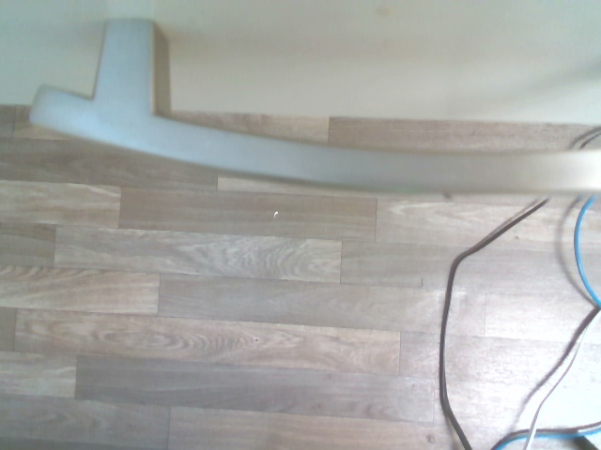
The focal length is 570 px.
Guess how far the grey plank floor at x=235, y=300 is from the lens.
87.4 cm
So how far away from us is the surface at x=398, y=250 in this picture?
86.4 cm
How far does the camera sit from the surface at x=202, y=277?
87.7 cm
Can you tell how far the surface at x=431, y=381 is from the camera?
85.3 cm
